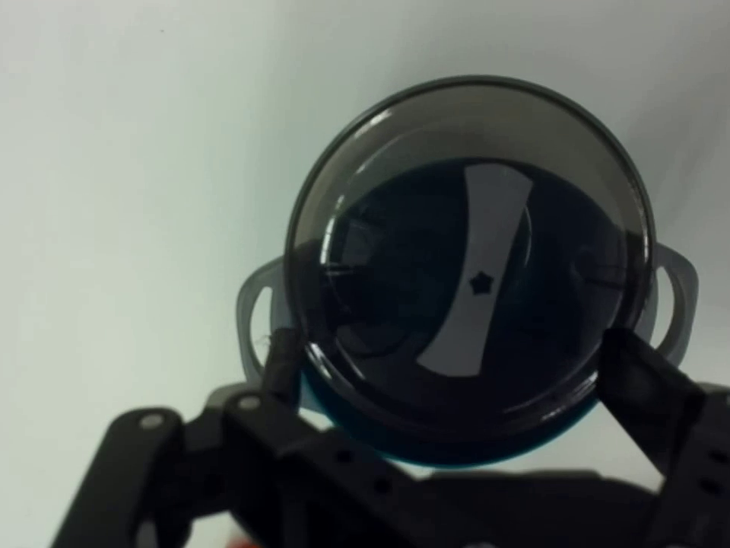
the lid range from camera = 0.156m
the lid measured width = 0.110m
